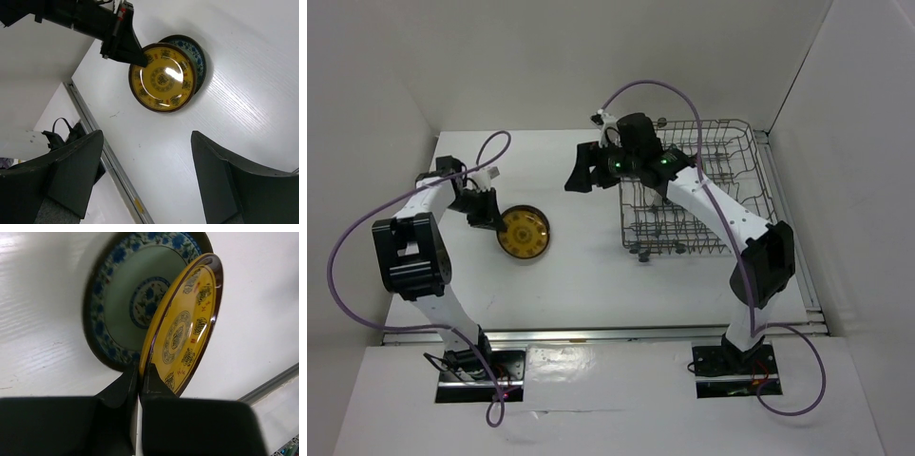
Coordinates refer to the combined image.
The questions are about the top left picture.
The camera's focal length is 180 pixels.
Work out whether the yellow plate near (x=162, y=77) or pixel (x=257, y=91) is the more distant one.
The yellow plate near (x=162, y=77) is the more distant one.
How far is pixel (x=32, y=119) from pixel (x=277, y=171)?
34.2 inches or so.
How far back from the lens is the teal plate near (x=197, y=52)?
Roughly 14.9 inches from the viewpoint.
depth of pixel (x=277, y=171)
The camera is 2.7 inches from pixel (x=277, y=171).
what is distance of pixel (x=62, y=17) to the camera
The camera is 11.1 inches from pixel (x=62, y=17).
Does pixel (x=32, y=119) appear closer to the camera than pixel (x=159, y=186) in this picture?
no
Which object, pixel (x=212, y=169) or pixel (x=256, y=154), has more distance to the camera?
My answer is pixel (x=256, y=154).
